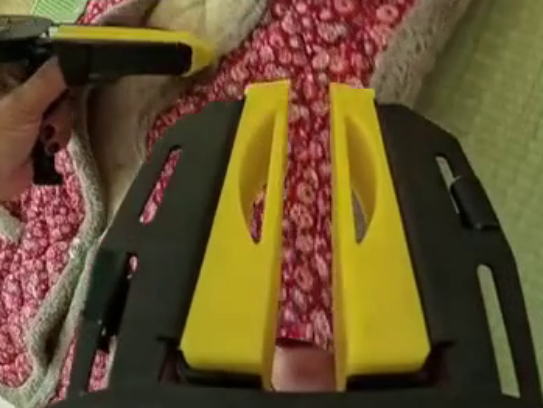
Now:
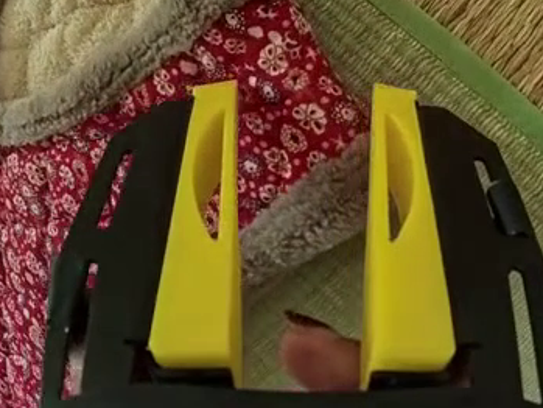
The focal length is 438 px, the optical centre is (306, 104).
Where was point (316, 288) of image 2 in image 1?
[466, 50]
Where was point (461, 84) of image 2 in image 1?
out of view
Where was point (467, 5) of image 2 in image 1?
out of view
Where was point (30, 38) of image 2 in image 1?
out of view
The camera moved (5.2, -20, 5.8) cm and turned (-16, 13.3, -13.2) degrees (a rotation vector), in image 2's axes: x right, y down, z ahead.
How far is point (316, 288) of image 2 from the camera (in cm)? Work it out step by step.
In image 1: (466, 50)
Lens distortion: too large to triangulate
Estimated depth ≈ 23.0 cm
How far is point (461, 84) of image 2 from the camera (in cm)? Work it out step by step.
In image 1: out of view, so can't triangulate
Estimated depth ≈ 21.7 cm
